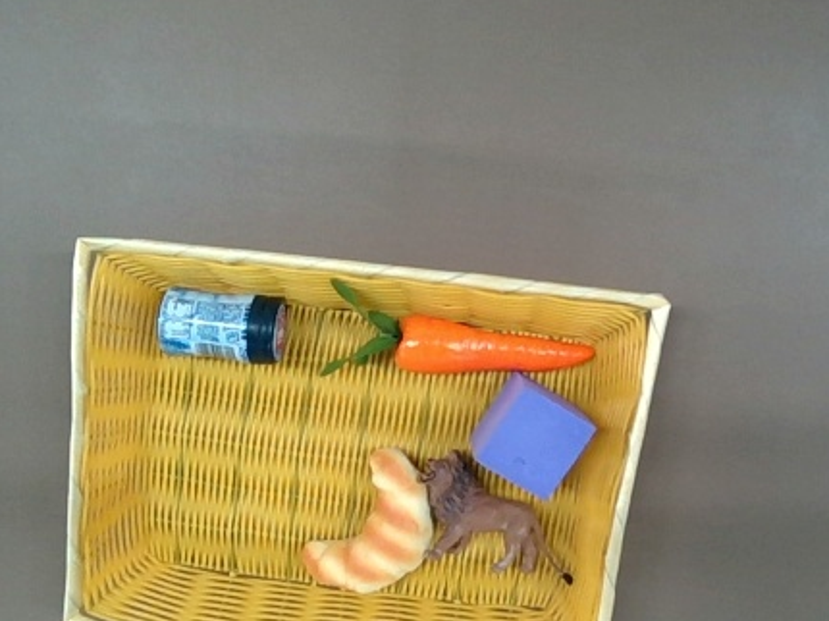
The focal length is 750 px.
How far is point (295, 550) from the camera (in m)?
0.580
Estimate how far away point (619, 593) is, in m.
0.588
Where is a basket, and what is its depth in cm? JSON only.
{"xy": [211, 465], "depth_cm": 56.9}
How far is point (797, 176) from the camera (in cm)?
53.6
